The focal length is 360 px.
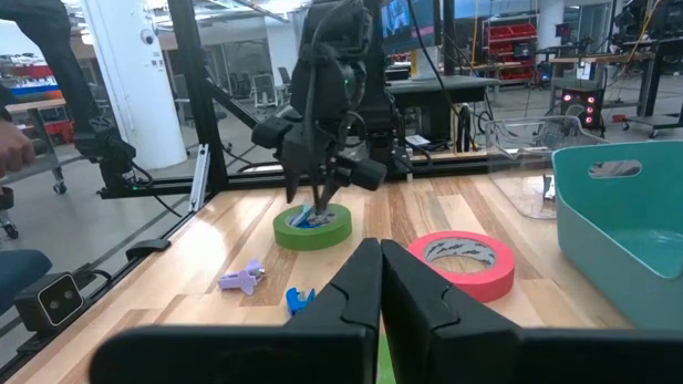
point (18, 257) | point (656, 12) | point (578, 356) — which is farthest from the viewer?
point (656, 12)

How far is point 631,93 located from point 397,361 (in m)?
5.346

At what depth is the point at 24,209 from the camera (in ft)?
10.745

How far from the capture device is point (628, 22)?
3547 millimetres

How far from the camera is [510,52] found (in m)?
4.578

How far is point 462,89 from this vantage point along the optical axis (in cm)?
111.6

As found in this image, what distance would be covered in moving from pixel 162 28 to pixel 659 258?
4.656 metres

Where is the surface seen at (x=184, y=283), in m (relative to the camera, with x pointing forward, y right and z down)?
(0.453, -0.198, 0.116)

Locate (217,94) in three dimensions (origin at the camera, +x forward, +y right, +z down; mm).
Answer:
(723, -249, -196)

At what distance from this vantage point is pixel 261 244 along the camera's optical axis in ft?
1.756

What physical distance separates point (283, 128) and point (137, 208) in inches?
120.56

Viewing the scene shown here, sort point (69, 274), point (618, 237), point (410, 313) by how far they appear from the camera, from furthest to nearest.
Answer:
point (618, 237) > point (69, 274) > point (410, 313)

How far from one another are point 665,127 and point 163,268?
175.93 inches

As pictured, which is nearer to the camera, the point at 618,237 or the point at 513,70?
the point at 618,237

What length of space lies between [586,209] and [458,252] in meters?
0.171

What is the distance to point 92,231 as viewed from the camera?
104.84 inches

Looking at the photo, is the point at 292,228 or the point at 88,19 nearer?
the point at 292,228

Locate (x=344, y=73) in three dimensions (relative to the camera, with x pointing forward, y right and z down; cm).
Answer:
(38.4, 0.4, -12.7)

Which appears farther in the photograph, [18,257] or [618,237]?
[18,257]

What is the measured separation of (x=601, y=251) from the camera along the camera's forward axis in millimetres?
329

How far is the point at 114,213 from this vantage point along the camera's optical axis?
3.007 m

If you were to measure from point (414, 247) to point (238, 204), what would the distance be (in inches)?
15.84

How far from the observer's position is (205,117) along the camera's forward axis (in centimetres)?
73.8
